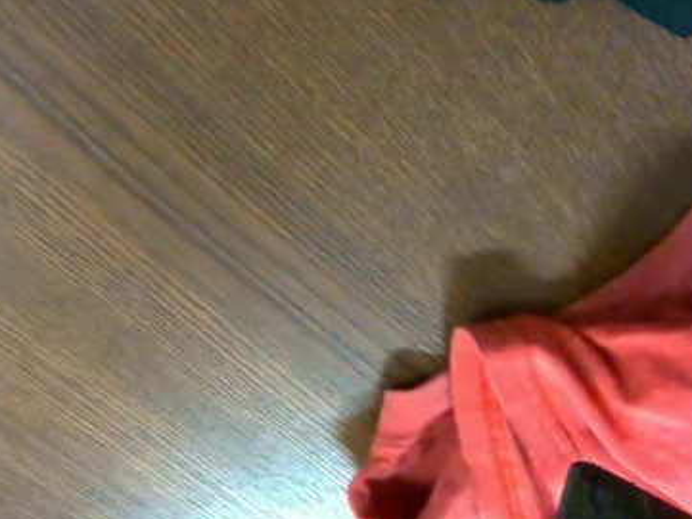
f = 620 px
How much distance separates the camera from the spot at (98,90)?
About 17.8 centimetres from the camera.
Please give distance of the spot at (229,221) from the spot at (98,90).
5.5 centimetres
What distance separates the spot at (347,96) from the camera?
Roughly 19.3 centimetres.
